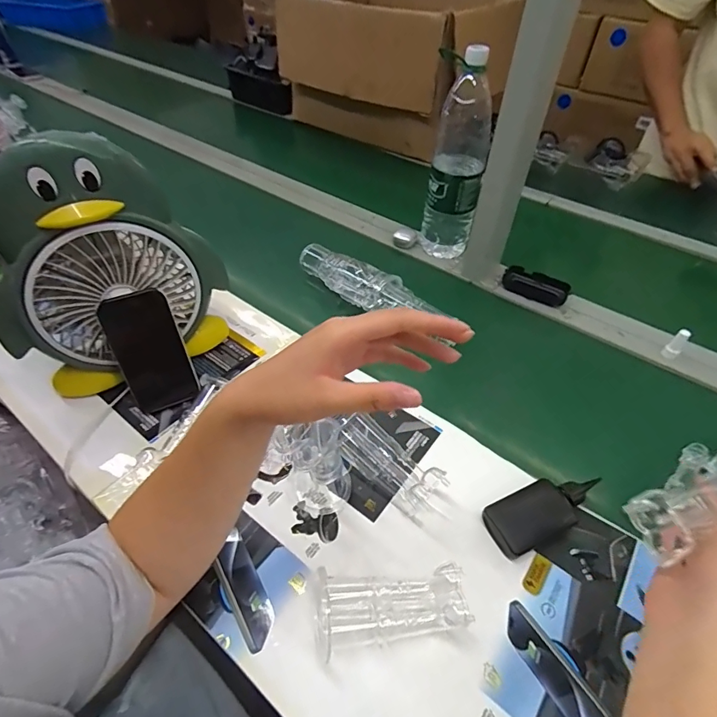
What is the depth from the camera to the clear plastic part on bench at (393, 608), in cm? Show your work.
Edges: (315, 618), (461, 579)
Actual size across the line of sight ~ 13.6 cm
Size in the image = sqrt((461 - 315)**2 + (618 - 579)**2) = 151 px
Focal length ~ 430 px
Distance from the camera = focal length * actual size / size in the image = 430 * 13.6 / 151 = 38.7 cm
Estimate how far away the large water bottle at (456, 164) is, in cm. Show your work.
Edges: (482, 44), (440, 259)
Actual size across the line of sight ~ 37.4 cm
Size in the image = sqrt((482 - 440)**2 + (259 - 44)**2) = 219 px
Distance from the camera = focal length * actual size / size in the image = 430 * 37.4 / 219 = 73.4 cm
